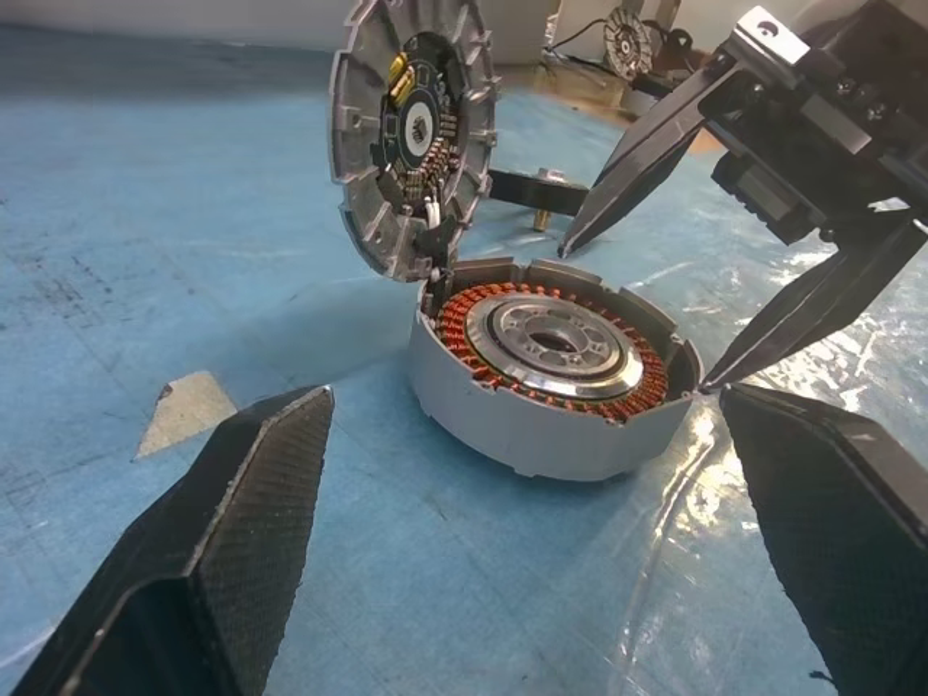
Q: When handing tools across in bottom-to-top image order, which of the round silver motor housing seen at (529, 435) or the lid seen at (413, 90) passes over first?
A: The round silver motor housing
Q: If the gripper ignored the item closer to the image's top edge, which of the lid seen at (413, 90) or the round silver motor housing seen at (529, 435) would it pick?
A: The round silver motor housing
